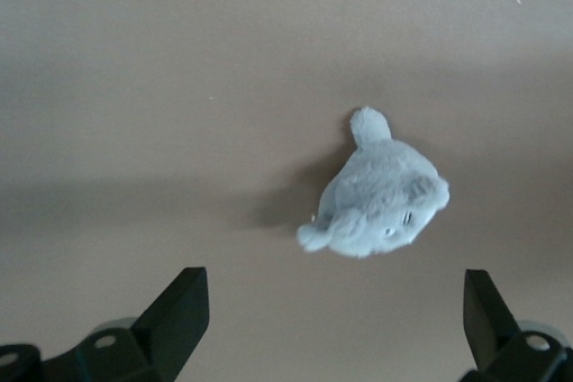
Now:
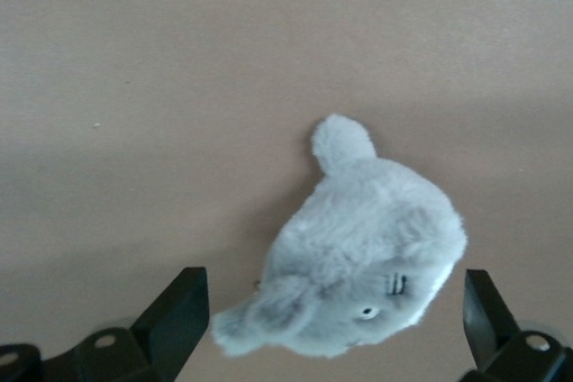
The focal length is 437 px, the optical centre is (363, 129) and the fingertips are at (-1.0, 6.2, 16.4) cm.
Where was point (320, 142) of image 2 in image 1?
[358, 125]
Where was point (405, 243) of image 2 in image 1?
[415, 195]
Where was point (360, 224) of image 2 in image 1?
[391, 182]
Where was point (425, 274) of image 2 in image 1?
[423, 213]
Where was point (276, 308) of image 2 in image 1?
[346, 225]
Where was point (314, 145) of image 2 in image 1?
[352, 126]
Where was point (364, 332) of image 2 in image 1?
[384, 243]
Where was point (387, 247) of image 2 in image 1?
[405, 196]
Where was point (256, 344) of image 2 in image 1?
[322, 245]
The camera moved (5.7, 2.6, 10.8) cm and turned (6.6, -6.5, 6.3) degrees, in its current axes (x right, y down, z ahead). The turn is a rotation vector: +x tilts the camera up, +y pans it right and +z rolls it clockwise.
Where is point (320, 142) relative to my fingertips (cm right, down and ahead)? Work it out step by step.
Same point in image 1: (358, 125)
Lens distortion: small
Corrected for the turn = (358, 125) rotated by (-6.6, 6.5, -6.3) degrees = (410, 173)
Disparity in x = 410 - 320 = 90 px
Pixels from centre = 410 - 363 = 47 px
Depth = (focal length * move right - pixels from centre * move ahead) / disparity = (437 * 5.7 - 47 * 10.8) / 90 = (2490.9 - 507.6) / 90 = 1983.3 / 90 = 22.0 cm
Right of the camera = (x - centre x) * depth / focal length = (320 - 363) * 22.0 / 437 = -2.2 cm
Down from the camera = (y - centre y) * depth / focal length = (142 - 129) * 22.0 / 437 = 0.7 cm
Offset = (right, down, depth) - fingertips = (-2.2, 0.7, 22.0) - (-1.0, 6.2, 16.4) = (-1.2, -5.5, 5.6) cm
Between the fingers? no
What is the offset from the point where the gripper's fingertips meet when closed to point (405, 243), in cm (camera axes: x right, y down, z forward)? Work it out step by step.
Same point in image 1: (415, 195)
Lens distortion: small
Corrected for the turn = (415, 195) rotated by (-6.6, 6.5, -6.3) degrees = (478, 240)
Disparity in x = 478 - 405 = 73 px
Pixels from centre = 478 - 363 = 115 px
Depth = (focal length * move right - pixels from centre * move ahead) / disparity = (437 * 5.7 - 115 * 10.8) / 73 = (2490.9 - 1242) / 73 = 1248.9 / 73 = 17.1 cm
Right of the camera = (x - centre x) * depth / focal length = (405 - 363) * 17.1 / 437 = 1.6 cm
Down from the camera = (y - centre y) * depth / focal length = (243 - 129) * 17.1 / 437 = 4.5 cm
Offset = (right, down, depth) - fingertips = (1.6, 4.5, 17.1) - (-1.0, 6.2, 16.4) = (2.6, -1.7, 0.7) cm
Between the fingers? maybe
